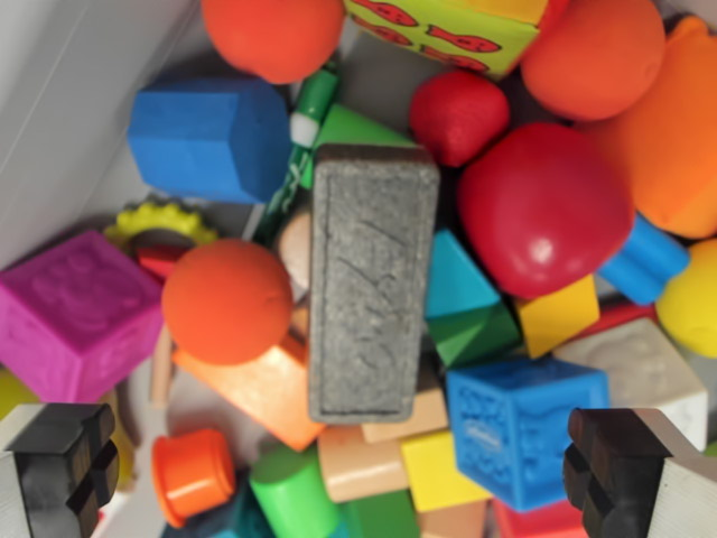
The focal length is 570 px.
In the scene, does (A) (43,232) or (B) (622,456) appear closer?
(B) (622,456)

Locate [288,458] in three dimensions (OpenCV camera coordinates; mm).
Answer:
(-50, 106, 327)

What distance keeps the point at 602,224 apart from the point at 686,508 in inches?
6.73

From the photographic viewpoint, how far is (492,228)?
0.249 m

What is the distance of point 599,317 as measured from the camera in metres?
0.317

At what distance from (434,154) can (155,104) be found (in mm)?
122

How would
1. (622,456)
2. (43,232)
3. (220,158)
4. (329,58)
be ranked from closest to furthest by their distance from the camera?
(622,456)
(220,158)
(43,232)
(329,58)

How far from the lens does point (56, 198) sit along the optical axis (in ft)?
0.809

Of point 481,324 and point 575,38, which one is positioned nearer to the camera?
point 575,38

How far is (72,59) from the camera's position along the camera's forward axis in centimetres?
19.8

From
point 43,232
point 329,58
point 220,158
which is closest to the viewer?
point 220,158

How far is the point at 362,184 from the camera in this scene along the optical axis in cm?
22.5

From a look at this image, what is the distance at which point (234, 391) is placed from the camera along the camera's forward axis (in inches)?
12.27

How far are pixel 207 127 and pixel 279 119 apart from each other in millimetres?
41

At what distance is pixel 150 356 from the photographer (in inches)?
12.81

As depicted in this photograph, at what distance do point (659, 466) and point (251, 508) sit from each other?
0.932 ft

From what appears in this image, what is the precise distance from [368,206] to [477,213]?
53mm

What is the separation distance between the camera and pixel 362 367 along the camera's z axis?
0.848ft

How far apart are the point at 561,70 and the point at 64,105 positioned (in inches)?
7.66

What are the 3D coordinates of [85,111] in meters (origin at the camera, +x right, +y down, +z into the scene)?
(-0.113, -0.061, 0.225)

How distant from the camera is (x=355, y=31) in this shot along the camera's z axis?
276mm

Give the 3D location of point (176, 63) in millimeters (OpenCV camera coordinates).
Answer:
(-91, -93, 262)

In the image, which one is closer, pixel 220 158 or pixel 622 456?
pixel 622 456
